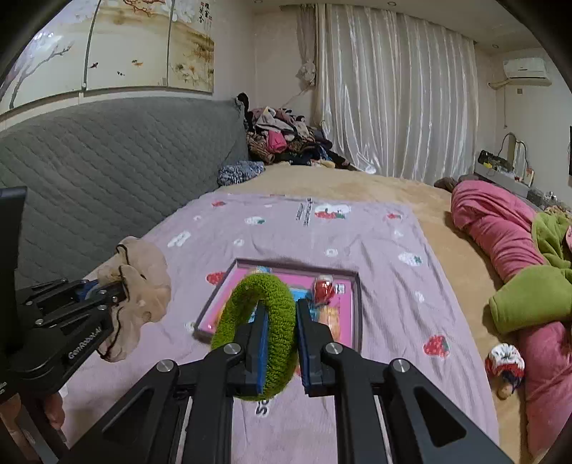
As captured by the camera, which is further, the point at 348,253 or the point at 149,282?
the point at 348,253

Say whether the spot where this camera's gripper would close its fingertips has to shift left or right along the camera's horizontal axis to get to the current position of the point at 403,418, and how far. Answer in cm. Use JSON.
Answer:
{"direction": "right", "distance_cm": 3.1}

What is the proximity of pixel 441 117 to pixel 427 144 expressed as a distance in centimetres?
45.1

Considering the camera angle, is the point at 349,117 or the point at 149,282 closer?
the point at 149,282

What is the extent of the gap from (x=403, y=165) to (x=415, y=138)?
0.40m

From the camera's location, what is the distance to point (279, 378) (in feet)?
0.29

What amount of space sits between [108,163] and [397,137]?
2.71m

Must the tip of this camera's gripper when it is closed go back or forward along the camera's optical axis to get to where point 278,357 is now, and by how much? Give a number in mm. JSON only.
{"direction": "back", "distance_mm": 38}

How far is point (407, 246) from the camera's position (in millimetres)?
622

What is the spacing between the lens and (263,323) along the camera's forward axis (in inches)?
3.59

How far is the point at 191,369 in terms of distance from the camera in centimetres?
6.3

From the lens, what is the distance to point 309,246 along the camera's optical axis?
63.0 cm

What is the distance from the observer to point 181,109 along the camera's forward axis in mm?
941

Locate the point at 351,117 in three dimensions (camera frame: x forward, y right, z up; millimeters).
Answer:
(2076, 759, 1499)

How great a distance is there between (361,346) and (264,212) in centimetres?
63.0

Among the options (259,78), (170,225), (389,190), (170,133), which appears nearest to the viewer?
(170,225)

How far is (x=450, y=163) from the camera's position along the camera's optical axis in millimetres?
2098

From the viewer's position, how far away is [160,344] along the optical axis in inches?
13.88

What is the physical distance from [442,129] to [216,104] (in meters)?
2.58

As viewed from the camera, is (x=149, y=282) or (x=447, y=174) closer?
(x=149, y=282)

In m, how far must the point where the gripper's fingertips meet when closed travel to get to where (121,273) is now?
0.13

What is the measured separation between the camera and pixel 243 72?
6.023ft

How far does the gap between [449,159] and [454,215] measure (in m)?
2.22

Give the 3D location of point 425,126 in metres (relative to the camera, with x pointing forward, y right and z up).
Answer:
(1.945, 1.718, 1.492)

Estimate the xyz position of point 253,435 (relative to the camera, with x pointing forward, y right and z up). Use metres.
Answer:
(0.224, -0.043, -0.262)

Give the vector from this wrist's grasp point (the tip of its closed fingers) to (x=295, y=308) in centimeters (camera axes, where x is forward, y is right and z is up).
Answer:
(-2.5, 0.4, 0.8)

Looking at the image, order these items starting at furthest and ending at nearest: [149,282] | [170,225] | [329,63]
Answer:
[329,63] > [170,225] > [149,282]
